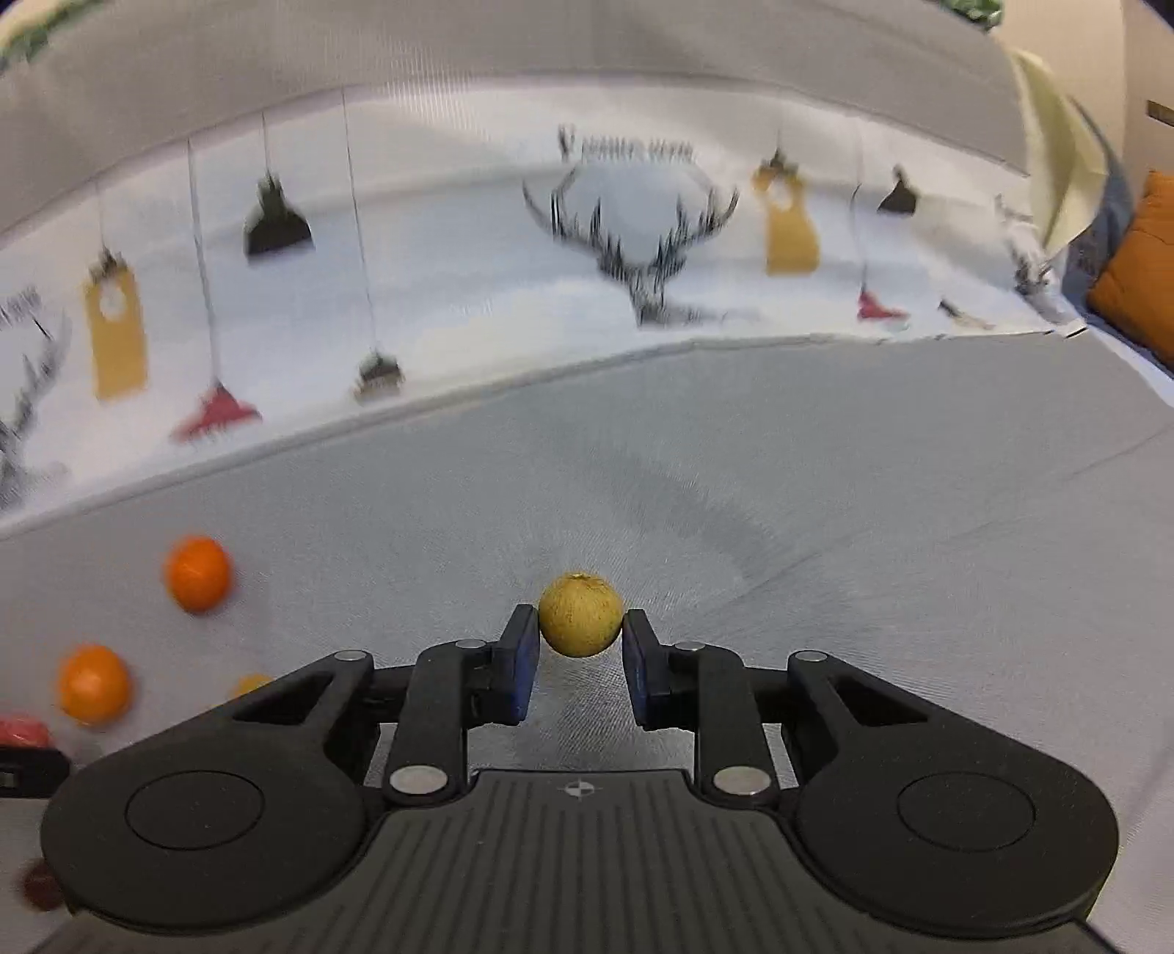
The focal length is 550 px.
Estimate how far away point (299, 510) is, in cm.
26.7
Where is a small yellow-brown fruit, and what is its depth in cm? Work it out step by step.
Pixel: (582, 613)
Edge pixels: (547, 643), (612, 586)
Size in pixels = sqrt((612 - 547)**2 + (643 - 586)**2) = 86 px
Actual size ~ 2.2 cm
Distance = focal length * actual size / size in pixels = 550 * 2.2 / 86 = 14.1 cm
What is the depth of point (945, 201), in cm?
47.9
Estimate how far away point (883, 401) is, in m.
0.334
